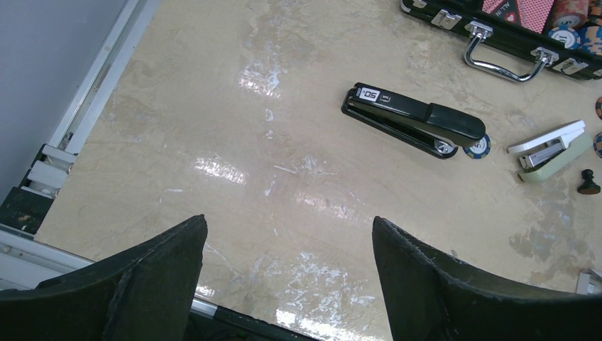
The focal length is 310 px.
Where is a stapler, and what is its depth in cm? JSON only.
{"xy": [433, 127], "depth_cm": 31.5}
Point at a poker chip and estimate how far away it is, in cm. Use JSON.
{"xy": [563, 33], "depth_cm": 40.4}
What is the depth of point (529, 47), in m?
0.385
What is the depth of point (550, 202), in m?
0.395
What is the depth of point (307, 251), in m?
0.339
